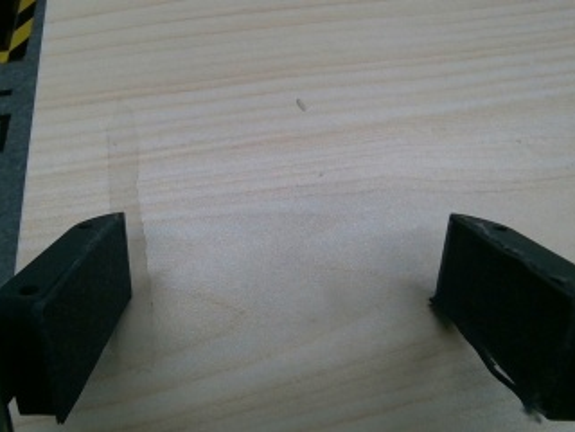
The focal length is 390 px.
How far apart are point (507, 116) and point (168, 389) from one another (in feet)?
0.446

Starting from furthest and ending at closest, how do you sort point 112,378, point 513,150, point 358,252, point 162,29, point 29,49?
point 29,49, point 162,29, point 513,150, point 358,252, point 112,378

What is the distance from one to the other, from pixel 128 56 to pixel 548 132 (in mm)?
151

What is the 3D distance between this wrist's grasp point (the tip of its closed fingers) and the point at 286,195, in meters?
0.015

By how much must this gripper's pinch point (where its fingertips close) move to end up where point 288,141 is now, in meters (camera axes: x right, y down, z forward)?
(0.002, -0.032, 0.015)

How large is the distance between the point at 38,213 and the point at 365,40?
0.434ft

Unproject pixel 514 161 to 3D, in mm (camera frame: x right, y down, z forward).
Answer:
(71, -17, 130)

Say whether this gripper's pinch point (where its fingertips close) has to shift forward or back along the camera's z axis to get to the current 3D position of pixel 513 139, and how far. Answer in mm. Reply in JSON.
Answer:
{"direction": "forward", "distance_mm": 20}

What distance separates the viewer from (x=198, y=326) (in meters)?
0.099

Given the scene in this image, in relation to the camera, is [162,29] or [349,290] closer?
[349,290]

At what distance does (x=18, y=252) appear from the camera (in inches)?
4.11

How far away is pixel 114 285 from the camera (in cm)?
7.9

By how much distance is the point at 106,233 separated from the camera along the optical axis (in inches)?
3.01

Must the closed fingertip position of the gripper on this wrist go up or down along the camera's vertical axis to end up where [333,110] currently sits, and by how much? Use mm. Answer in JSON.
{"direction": "up", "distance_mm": 44}

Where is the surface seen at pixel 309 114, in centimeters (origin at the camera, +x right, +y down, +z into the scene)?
(0.7, -3.5, 13.5)

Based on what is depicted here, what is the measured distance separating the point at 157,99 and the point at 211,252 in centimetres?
6.3

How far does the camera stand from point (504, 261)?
0.076 metres

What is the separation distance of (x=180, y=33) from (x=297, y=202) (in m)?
0.089

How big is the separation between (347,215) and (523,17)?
120mm

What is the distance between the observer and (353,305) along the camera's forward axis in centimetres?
10.4

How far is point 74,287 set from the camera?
0.064 m

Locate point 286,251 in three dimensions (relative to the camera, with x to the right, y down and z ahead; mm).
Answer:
(-1, 10, 110)

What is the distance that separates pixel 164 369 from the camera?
93 mm

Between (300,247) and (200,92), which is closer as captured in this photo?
(300,247)

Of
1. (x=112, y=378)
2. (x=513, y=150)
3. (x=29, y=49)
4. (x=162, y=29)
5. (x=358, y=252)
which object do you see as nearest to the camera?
(x=112, y=378)

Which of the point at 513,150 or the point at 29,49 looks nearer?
the point at 513,150

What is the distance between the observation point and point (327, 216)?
116 mm
